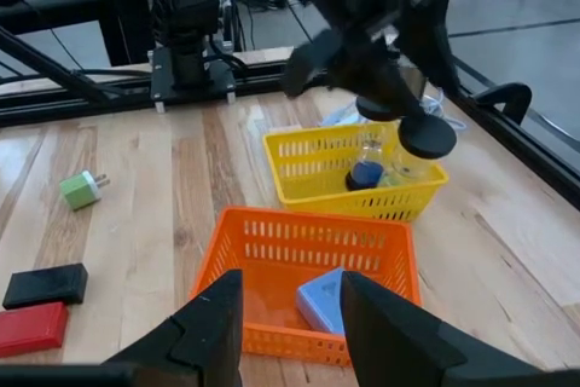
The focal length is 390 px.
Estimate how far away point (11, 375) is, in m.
0.035
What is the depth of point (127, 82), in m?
0.618
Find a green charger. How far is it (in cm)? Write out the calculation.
Position in the image: (79, 188)
Edges: (79, 174), (93, 202)
Span in the image = sqrt((93 - 79)^2 + (202 - 174)^2) = 31 px
Physical span ≈ 3.3 cm
Distance = focal length * physical span / span in the image = 390 * 3.3 / 31 = 41.5 cm
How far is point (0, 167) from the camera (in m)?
0.502
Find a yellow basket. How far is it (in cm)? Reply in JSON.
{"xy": [312, 152], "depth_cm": 43.2}
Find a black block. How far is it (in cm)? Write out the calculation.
Position in the image: (54, 284)
Edges: (7, 289), (84, 283)
Span in the image = sqrt((84 - 7)^2 + (289 - 283)^2) = 77 px
Physical span ≈ 6.5 cm
Distance = focal length * physical span / span in the image = 390 * 6.5 / 77 = 32.9 cm
